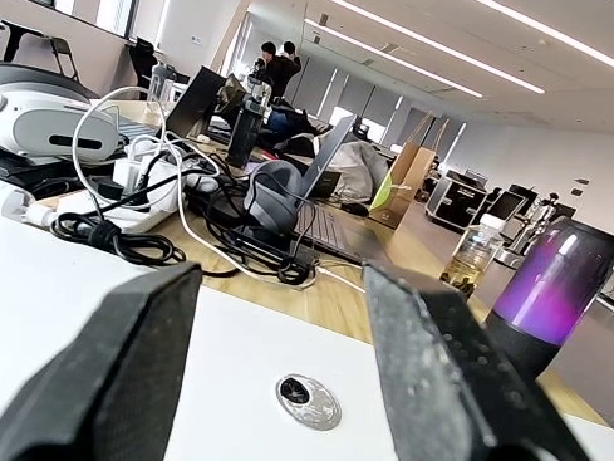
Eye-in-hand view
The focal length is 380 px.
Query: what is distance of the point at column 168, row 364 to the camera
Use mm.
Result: 76mm
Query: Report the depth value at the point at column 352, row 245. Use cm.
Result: 82cm
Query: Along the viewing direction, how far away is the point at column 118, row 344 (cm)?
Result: 6cm
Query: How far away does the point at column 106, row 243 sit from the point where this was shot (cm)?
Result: 39cm
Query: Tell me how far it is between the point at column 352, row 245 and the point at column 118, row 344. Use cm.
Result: 77cm
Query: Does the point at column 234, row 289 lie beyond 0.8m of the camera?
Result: no
